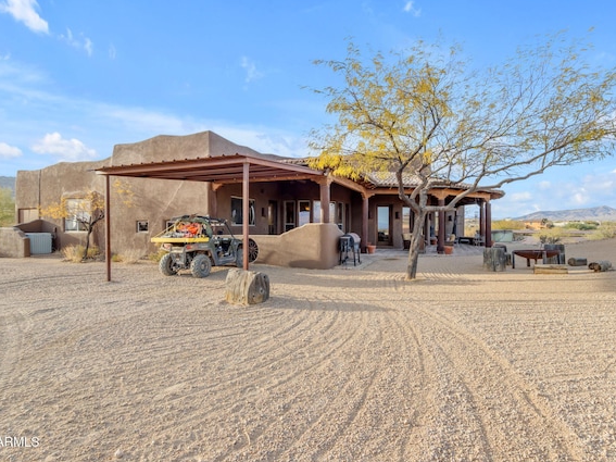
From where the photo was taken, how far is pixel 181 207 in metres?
13.8

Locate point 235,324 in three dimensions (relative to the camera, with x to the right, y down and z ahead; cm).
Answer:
(-97, 124, 542)

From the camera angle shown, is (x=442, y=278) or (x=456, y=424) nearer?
(x=456, y=424)

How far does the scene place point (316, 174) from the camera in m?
11.3

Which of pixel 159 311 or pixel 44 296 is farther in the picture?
pixel 44 296

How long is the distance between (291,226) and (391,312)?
1194cm

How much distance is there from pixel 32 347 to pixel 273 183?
43.1ft

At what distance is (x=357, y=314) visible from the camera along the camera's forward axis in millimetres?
5956

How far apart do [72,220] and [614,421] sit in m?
17.4

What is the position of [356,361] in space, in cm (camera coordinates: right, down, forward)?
(48, 128, 400)

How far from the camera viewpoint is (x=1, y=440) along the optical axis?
2.58 meters

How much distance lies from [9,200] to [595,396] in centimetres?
2768

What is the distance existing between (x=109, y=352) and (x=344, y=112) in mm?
6512

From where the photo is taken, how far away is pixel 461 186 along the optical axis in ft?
56.9

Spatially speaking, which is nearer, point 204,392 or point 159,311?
point 204,392

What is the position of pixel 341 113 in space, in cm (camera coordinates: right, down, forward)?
(73, -253, 878)

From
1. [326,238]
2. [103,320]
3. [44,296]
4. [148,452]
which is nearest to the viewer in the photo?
[148,452]

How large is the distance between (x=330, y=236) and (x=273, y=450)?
9.51 metres

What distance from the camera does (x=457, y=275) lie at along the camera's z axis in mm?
10260

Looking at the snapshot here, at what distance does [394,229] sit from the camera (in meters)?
19.9

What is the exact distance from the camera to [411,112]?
8567 millimetres

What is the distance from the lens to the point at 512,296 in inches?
287

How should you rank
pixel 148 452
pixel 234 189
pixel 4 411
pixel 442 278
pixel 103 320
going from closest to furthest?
pixel 148 452 → pixel 4 411 → pixel 103 320 → pixel 442 278 → pixel 234 189
